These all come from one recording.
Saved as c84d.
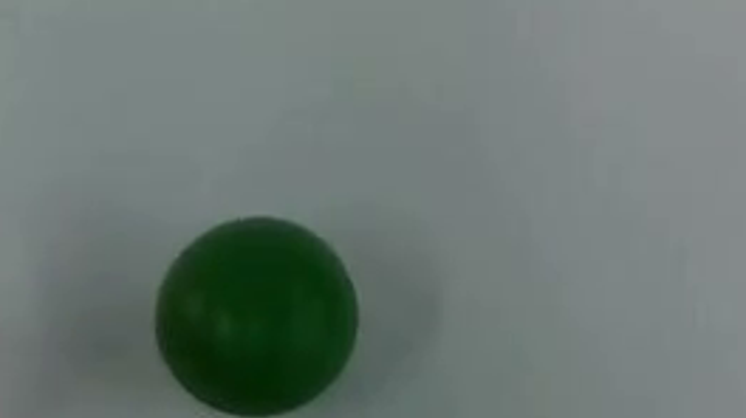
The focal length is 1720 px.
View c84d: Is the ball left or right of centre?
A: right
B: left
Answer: B
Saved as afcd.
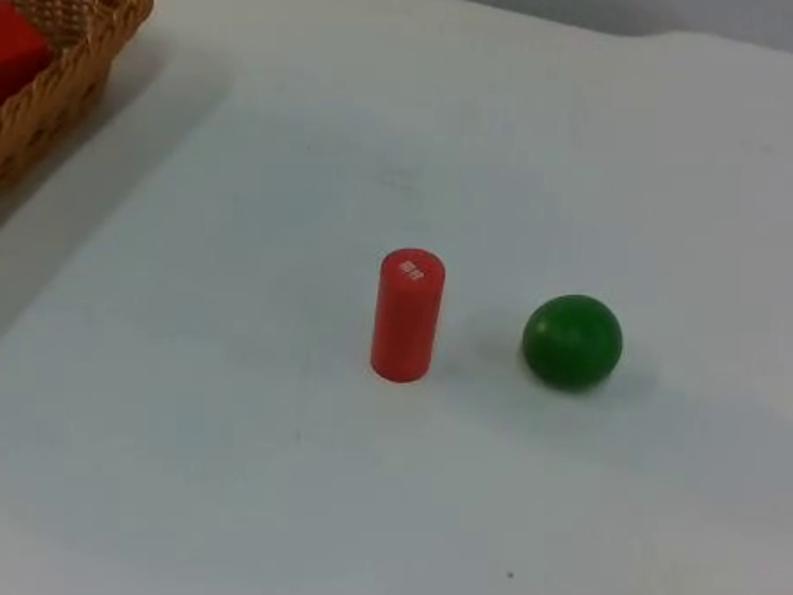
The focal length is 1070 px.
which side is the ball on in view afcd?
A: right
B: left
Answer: A
